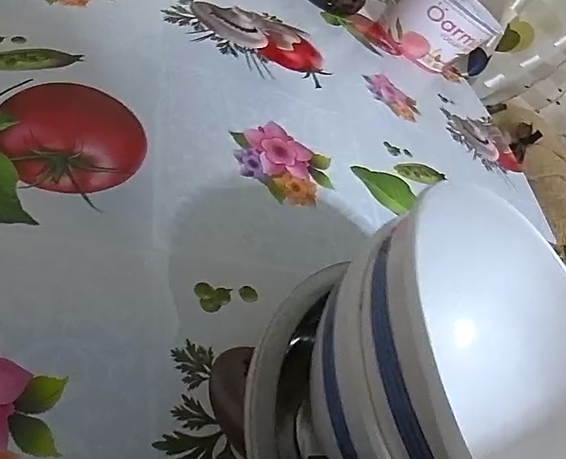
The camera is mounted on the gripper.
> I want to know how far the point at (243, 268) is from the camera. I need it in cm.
19
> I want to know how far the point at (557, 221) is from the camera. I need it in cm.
59
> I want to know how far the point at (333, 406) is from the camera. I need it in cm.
10
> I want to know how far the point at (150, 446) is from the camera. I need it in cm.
13
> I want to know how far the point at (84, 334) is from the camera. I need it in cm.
14
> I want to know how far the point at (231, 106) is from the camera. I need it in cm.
25
